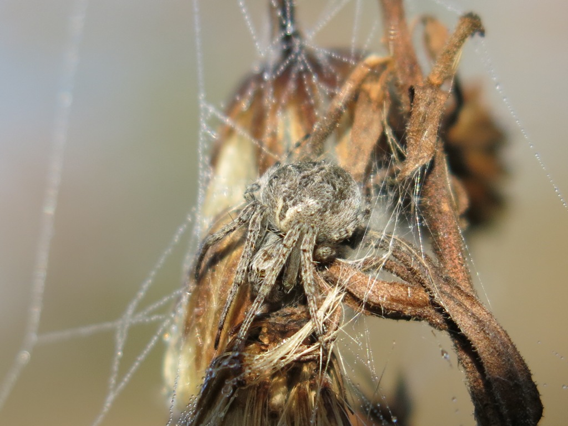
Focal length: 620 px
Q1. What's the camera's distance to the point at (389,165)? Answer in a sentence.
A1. The distance between the lens and the point at (389,165) is 4.1 cm.

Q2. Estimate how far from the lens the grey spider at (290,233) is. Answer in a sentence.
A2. In camera coordinates, the grey spider at (290,233) has a depth of 3.5 cm.

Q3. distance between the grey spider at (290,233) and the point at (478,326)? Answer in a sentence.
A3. The real-world distance between the grey spider at (290,233) and the point at (478,326) is approximately 1.1 cm.

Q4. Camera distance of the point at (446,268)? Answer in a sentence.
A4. The distance between the camera and the point at (446,268) comes out to 3.4 cm.

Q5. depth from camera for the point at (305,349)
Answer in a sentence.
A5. The point at (305,349) lies at roughly 3.3 cm from the camera.

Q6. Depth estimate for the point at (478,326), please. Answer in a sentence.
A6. From where the picture was taken, the point at (478,326) is about 3.2 cm away.

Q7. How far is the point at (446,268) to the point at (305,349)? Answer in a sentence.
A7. Going straight from the point at (446,268) to the point at (305,349) covers 0.9 cm.

